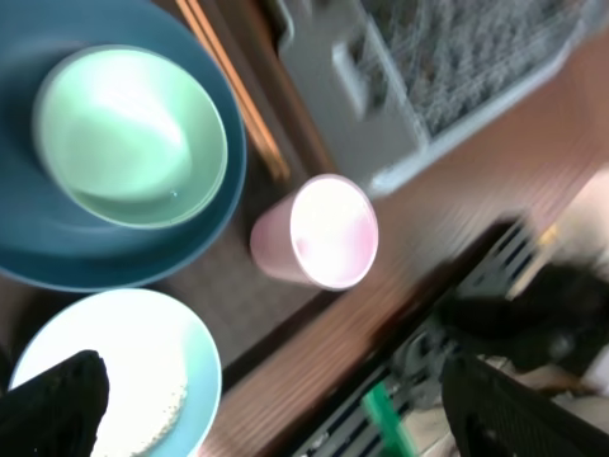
Query: Distance of the spot at pixel 452,117 relative to the spot at pixel 352,310?
A. 26.6 cm
B. 16.9 cm
C. 10.8 cm
D. 6.9 cm
Result: A.
Query: i need the depth for the spot at pixel 452,117
A. 97.3 cm
B. 50.0 cm
Result: B.
Query: Do you think the spot at pixel 412,392 or the spot at pixel 470,382 is closer to the camera?
A. the spot at pixel 470,382
B. the spot at pixel 412,392
Result: A.
Query: If I drew a straight line from the spot at pixel 302,354 to the spot at pixel 470,382, how long would it be?
A. 28.9 cm
B. 86.4 cm
C. 50.0 cm
Result: A.
Query: Is the gap between the camera and the spot at pixel 275,293 smaller than 47 cm?
A. Yes
B. No
Result: A.
Query: what is distance of the spot at pixel 352,310 to the camera
A. 39.9 cm
B. 18.1 cm
Result: A.
Query: How much more distant from the viewpoint is the spot at pixel 508,50 than the spot at pixel 302,354?
A. 14.6 cm
B. 22.7 cm
Result: B.
